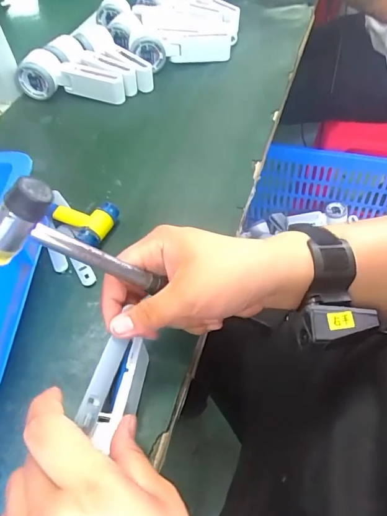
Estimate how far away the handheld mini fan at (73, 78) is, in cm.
60.8
